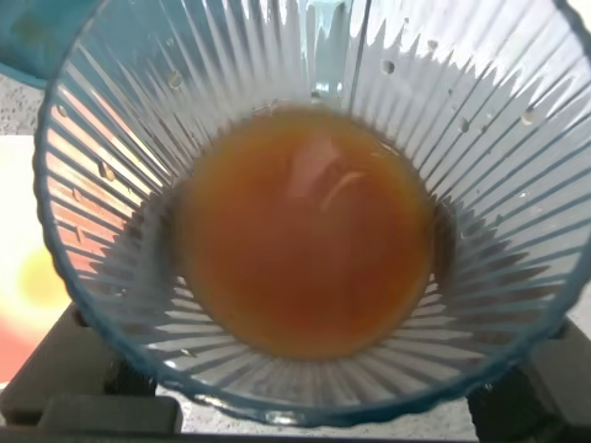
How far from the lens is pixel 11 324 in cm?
25.8

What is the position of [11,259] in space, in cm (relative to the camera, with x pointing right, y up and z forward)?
(-20.1, -2.7, 26.8)

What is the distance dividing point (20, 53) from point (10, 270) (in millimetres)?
187

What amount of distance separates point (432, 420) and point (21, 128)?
0.395 metres

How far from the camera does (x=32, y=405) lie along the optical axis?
6.2cm

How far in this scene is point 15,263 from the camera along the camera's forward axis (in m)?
0.269

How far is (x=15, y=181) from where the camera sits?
0.839ft

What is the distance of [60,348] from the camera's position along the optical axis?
0.234ft

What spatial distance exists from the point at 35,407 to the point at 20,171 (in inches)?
9.56

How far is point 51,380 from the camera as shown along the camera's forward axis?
0.066m

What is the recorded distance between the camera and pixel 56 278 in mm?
276

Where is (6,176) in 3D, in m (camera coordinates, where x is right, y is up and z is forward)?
(-0.191, 0.030, 0.251)

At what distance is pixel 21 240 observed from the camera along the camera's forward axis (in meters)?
0.271

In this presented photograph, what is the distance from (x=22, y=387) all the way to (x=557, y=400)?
91 millimetres

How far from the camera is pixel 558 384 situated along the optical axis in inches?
2.84

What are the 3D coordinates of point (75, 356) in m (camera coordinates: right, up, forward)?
(-0.041, -0.025, 0.071)
